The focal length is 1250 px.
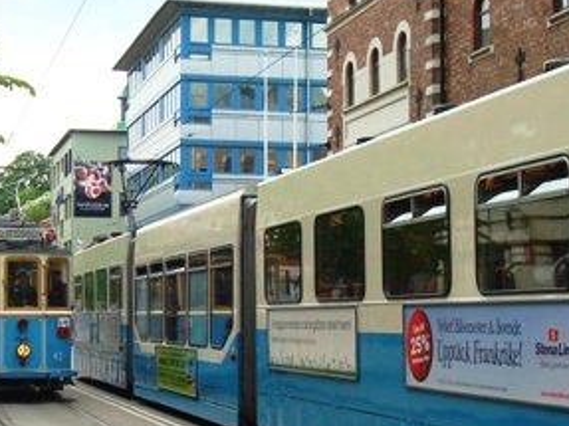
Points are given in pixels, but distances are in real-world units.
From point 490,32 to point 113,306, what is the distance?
12.2 metres

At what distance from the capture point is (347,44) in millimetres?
38504

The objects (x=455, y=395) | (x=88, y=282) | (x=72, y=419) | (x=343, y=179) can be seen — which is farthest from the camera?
(x=88, y=282)

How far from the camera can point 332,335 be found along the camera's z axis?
11516 mm

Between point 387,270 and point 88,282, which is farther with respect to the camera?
point 88,282

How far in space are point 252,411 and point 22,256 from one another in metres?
8.71

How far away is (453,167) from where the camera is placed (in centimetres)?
926

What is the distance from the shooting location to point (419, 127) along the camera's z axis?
9.86 m

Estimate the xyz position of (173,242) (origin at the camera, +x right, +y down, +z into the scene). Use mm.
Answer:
(-1600, 428, 18022)

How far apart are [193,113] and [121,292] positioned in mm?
46459

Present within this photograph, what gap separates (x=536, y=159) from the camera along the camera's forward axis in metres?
8.15

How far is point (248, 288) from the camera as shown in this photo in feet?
47.2

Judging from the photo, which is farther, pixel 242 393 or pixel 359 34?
pixel 359 34

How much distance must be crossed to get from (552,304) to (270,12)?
2512 inches

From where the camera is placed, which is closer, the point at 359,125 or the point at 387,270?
the point at 387,270

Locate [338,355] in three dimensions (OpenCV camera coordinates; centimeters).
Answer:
(49, 130, 1139)

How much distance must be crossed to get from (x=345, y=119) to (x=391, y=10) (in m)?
4.51

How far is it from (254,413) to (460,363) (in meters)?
6.33

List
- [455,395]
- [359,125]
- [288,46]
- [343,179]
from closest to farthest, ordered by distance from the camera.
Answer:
[455,395] < [343,179] < [359,125] < [288,46]

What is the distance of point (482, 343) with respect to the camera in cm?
871

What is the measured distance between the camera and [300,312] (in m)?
12.4

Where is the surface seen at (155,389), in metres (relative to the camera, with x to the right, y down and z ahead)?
(-2.00, 2.74, 19.30)

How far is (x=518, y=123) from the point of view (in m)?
8.39
